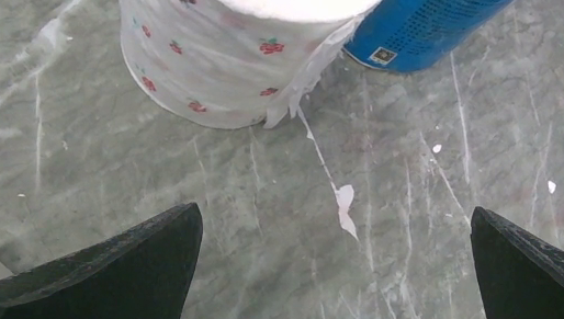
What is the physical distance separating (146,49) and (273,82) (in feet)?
0.201

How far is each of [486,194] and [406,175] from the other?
0.217 ft

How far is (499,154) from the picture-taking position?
1.086 ft

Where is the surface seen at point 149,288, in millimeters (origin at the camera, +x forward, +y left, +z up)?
(117, 31, -31)

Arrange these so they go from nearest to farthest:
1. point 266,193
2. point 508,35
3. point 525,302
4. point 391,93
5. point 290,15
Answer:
1. point 525,302
2. point 290,15
3. point 266,193
4. point 391,93
5. point 508,35

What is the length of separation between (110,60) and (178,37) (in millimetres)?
83

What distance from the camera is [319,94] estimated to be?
299 mm

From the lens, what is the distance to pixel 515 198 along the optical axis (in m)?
0.324

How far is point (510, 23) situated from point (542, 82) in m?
0.057

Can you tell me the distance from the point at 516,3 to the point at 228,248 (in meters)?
0.318

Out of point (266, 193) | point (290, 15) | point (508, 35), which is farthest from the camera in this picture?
point (508, 35)

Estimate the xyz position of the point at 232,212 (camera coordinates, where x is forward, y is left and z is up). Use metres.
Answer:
(0.262, 0.026, -0.028)

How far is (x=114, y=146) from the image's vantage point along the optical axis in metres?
0.254

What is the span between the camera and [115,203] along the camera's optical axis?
0.809ft

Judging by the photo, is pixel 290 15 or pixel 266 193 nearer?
pixel 290 15

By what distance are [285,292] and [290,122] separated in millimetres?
98

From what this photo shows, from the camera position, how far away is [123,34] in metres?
0.252

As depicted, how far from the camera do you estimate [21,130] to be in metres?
0.244

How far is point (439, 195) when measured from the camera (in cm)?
30.5

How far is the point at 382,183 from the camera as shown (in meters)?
0.294

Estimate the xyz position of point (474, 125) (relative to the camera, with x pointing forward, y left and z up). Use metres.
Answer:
(0.331, -0.141, 0.025)

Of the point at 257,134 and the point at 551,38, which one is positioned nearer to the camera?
the point at 257,134

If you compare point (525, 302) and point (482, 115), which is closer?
point (525, 302)
